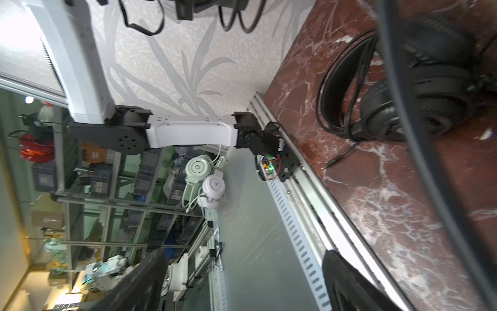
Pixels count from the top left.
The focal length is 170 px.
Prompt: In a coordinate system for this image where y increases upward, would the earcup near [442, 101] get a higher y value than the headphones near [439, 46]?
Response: No

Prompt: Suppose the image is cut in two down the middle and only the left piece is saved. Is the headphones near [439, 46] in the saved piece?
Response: No

